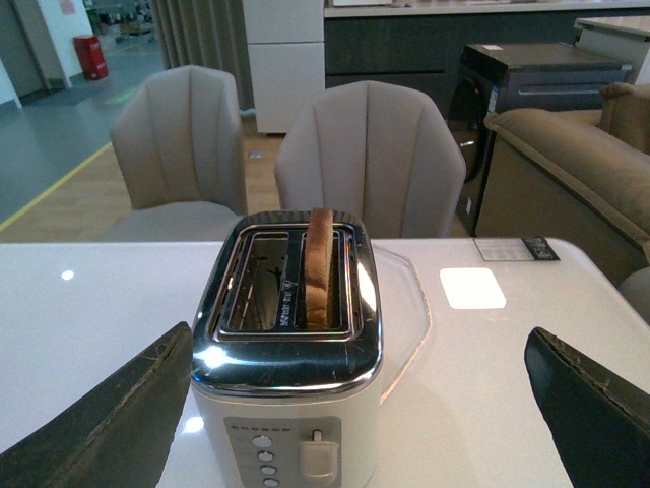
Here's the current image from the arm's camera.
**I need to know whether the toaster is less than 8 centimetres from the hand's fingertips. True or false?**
False.

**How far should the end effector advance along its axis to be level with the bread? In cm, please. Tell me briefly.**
20.4 centimetres ahead.

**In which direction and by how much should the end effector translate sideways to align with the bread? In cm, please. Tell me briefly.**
From here, 1.2 centimetres left.

